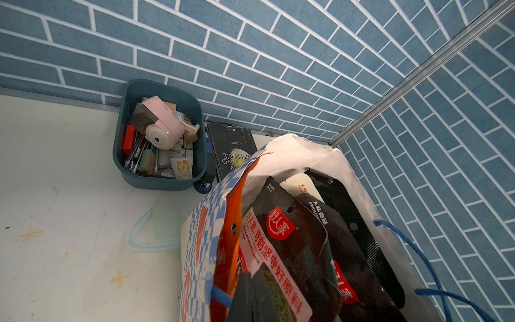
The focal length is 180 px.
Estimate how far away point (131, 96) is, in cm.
39.9
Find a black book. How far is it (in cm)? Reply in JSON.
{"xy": [233, 143], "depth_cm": 51.3}
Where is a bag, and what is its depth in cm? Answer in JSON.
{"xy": [290, 154], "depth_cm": 20.9}
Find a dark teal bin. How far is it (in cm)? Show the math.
Location: (138, 88)
Endpoints: (154, 189), (171, 87)
Size in the image = sqrt((171 - 154)^2 + (189 - 87)^2) = 103 px
Physical size: about 23.9 cm
Depth = focal length * physical size / size in the image = 180 * 23.9 / 103 = 41.8 cm
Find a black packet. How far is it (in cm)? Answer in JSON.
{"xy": [331, 189], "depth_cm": 23.8}
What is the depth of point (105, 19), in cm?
30.9
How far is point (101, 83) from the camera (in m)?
0.392
